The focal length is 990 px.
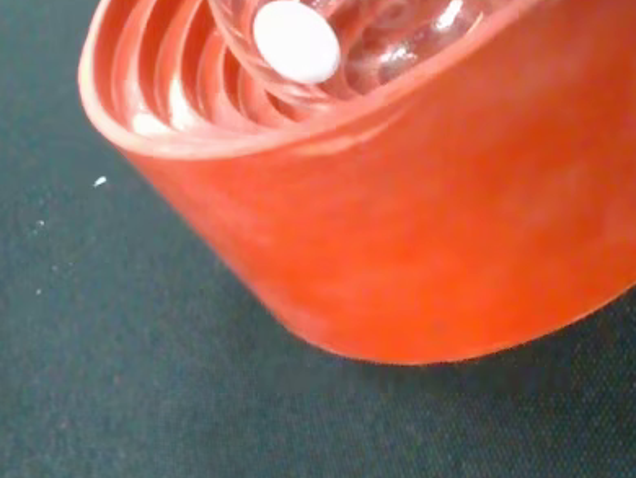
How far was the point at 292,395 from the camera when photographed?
0.161 metres

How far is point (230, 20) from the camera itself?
0.144 metres

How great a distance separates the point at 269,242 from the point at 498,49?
0.137ft

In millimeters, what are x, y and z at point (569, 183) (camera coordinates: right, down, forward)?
(31, -7, 126)

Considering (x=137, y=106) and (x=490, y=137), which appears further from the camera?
(x=137, y=106)

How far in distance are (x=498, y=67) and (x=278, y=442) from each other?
72 mm

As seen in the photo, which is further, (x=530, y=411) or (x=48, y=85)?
(x=48, y=85)

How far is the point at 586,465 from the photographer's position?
12.9cm

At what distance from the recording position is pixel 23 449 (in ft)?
0.611

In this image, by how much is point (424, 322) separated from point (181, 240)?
7.5 cm

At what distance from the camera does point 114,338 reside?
0.634ft

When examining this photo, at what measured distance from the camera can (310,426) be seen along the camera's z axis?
0.508ft

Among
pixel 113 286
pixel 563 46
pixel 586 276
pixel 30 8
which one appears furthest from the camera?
pixel 30 8

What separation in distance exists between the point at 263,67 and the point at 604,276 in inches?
2.18

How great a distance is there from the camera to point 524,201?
12.6 centimetres

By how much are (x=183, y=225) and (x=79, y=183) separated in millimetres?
45

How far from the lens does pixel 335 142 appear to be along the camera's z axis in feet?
0.381

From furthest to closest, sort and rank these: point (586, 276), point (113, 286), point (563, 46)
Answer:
point (113, 286) > point (586, 276) > point (563, 46)

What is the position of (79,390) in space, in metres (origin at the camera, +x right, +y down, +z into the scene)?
(-0.046, 0.029, 0.189)

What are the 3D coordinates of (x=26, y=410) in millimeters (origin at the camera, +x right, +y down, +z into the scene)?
(-57, 34, 193)

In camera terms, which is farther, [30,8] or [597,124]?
[30,8]

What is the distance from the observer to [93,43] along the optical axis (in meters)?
0.162
